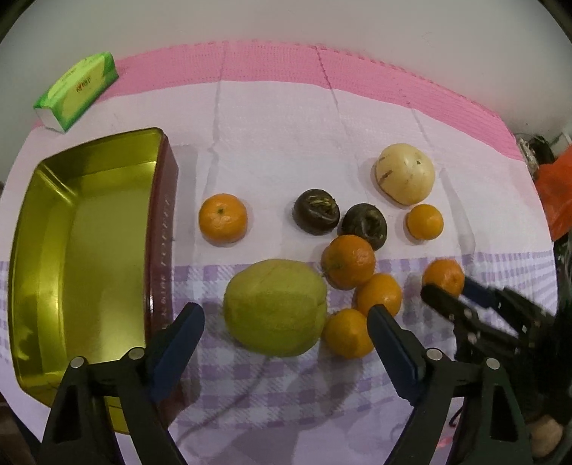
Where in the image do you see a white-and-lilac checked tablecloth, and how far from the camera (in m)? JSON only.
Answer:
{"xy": [284, 383], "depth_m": 0.156}

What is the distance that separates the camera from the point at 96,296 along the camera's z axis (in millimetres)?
151

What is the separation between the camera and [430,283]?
0.498 ft

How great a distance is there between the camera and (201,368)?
15.0 centimetres

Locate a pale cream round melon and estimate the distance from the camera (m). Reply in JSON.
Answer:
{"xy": [405, 173], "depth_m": 0.200}

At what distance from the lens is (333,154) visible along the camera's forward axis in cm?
24.2

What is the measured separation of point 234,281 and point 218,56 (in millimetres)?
369

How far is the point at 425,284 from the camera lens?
6.33 inches

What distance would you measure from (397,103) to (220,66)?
287 mm

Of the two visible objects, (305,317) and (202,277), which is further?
(202,277)

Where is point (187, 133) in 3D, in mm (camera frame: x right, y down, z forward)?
(-109, -111, 225)

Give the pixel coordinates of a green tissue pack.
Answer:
[79,90]

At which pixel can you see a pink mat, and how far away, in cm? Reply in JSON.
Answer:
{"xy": [277, 60], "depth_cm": 30.1}

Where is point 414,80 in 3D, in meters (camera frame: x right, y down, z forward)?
(0.274, -0.329, 0.361)

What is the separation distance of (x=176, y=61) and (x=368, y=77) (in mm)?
333

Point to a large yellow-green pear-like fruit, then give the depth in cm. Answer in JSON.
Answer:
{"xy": [276, 307], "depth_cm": 11.9}

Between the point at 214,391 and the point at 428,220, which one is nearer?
the point at 214,391

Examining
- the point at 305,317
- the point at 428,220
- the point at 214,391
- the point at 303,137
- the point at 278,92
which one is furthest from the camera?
the point at 278,92

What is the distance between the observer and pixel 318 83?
11.43 inches

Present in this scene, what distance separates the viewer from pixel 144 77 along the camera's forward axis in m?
0.258

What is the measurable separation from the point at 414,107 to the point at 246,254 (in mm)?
374

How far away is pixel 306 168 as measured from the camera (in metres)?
0.228
